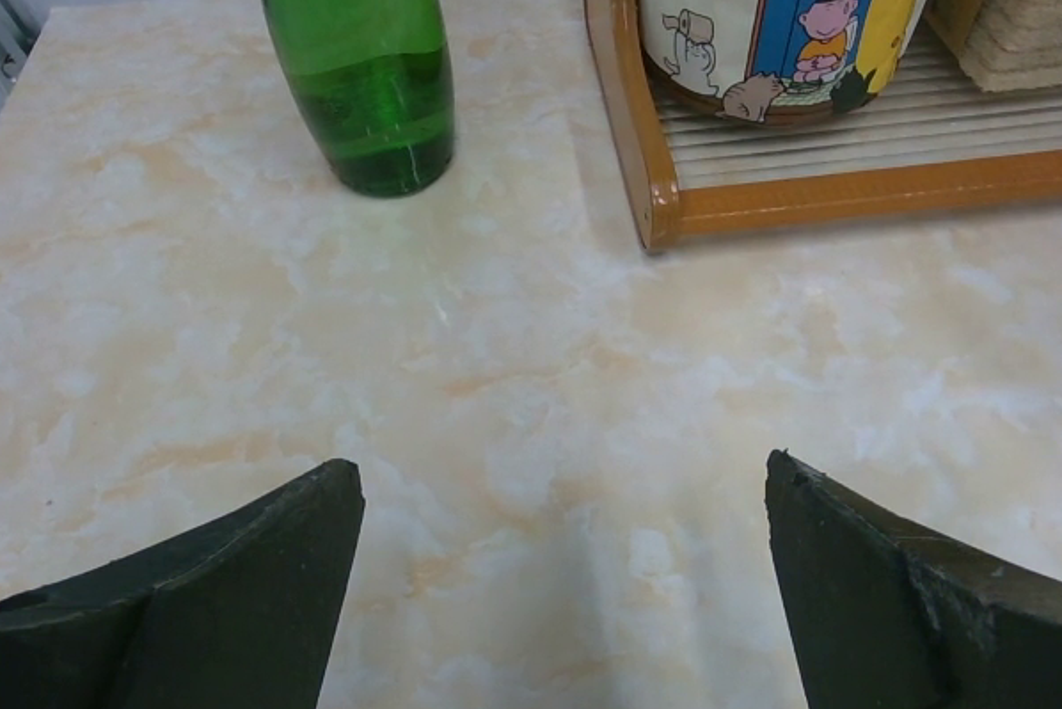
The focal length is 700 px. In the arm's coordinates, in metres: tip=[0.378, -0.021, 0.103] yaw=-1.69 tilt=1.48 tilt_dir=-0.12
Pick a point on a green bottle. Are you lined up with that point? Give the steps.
Green bottle: at (357, 32)
Spot straight below the gripper: (572, 602)
Offset right in the image ≈ -0.075 m
Offset up in the image ≈ 0.177 m
Image right, in the arm's axes = (cos(yaw), sin(yaw)) = (cos(-1.69), sin(-1.69)) = (-0.119, -0.993)
Image up, in the arm's axes = (-sin(yaw), cos(yaw)) = (0.993, -0.119)
Move = offset right × image right + offset up × image up = -0.075 × (-0.119, -0.993) + 0.177 × (0.993, -0.119) = (0.185, 0.053) m
New position = tip + move = (0.378, -0.021) + (0.185, 0.053) = (0.563, 0.032) m
Length of the move = √(0.185² + 0.053²) = 0.192 m
Lined up (within 0.02 m)? 0.192 ≥ 0.02, so no
